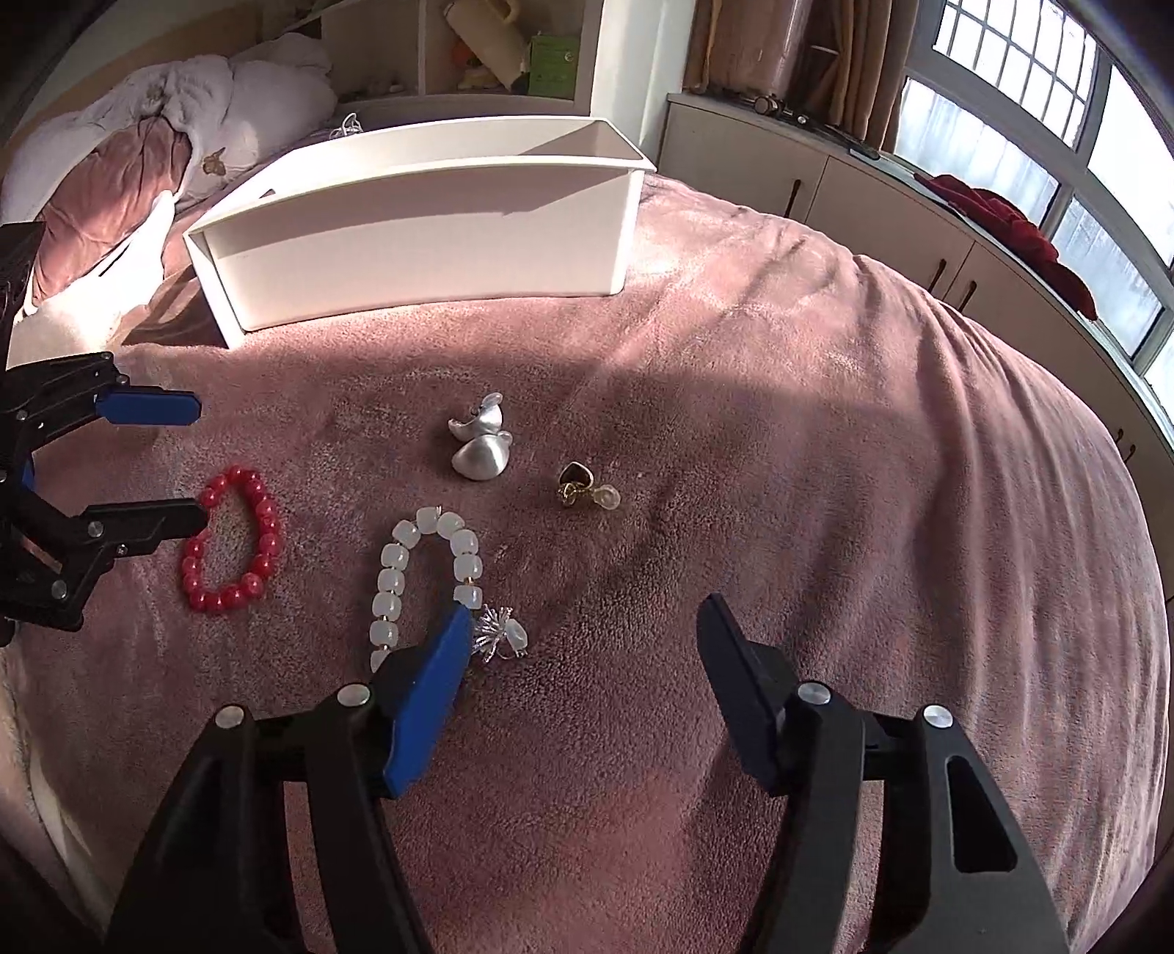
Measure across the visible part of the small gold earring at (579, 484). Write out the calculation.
True size: about 2.3 cm
Edges: (559, 483), (616, 488)
Size in pixels = sqrt((616 - 559)^2 + (488 - 483)^2) = 57 px
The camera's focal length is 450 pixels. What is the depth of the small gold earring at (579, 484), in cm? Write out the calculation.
Depth = focal length * true size / size in pixels = 450 * 2.3 / 57 = 18.2 cm
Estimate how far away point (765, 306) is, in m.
0.282
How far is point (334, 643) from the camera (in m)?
0.139
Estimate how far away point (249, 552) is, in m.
0.155
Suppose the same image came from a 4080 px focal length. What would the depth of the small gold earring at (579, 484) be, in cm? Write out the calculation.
Depth = focal length * true size / size in pixels = 4080 * 2.3 / 57 = 164.6 cm
